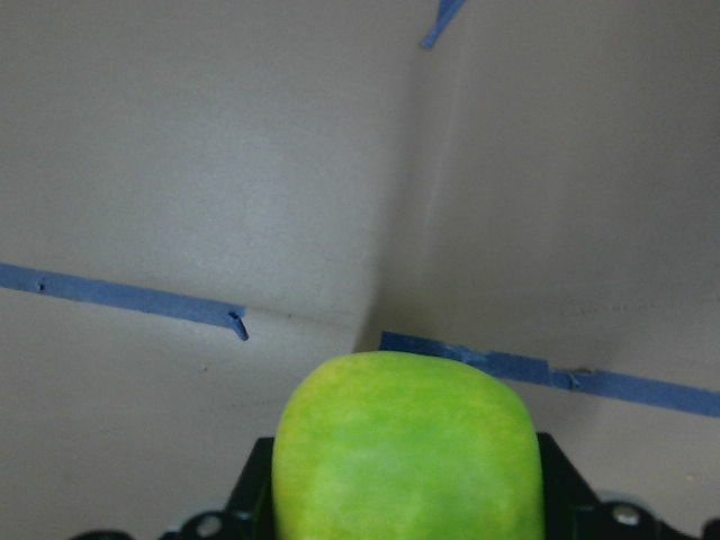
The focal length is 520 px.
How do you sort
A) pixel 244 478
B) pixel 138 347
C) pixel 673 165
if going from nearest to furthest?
1. pixel 244 478
2. pixel 673 165
3. pixel 138 347

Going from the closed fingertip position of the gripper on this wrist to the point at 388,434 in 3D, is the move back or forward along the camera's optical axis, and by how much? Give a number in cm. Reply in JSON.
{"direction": "back", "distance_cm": 3.2}

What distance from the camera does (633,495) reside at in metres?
0.194

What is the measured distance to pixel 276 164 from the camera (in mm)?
174

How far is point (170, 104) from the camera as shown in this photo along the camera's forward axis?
17.3 centimetres

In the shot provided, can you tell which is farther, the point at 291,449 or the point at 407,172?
the point at 407,172

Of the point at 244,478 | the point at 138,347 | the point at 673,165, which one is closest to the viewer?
the point at 244,478

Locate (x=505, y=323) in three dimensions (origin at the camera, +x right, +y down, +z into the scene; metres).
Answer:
(0.049, 0.018, 0.180)

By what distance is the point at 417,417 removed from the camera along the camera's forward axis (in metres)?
0.131

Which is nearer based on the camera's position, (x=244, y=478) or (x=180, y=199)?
(x=244, y=478)

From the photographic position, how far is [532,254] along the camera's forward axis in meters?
0.171

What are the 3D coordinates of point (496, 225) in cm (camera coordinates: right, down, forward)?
(4.4, -1.4, 17.0)

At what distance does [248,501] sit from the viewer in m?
0.118

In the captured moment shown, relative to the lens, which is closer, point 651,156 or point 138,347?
point 651,156

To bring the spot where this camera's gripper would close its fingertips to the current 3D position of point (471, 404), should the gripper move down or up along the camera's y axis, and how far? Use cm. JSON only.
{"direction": "up", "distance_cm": 2.3}

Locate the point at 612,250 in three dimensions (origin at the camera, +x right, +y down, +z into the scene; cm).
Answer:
(8.0, -0.6, 16.7)

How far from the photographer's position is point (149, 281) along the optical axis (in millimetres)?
194

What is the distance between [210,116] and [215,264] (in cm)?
5.1

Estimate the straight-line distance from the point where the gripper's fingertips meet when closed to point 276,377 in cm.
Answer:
6.2

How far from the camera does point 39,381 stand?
21.5 cm

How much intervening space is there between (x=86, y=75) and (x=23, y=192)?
0.051 metres

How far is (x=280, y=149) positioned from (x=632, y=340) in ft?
0.439

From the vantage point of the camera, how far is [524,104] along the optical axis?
0.158 metres

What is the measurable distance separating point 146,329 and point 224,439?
0.178 ft

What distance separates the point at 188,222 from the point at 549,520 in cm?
14.5

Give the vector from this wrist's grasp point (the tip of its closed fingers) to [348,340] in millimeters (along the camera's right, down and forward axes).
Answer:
(-17, -32, 30)

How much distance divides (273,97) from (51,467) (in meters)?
0.189
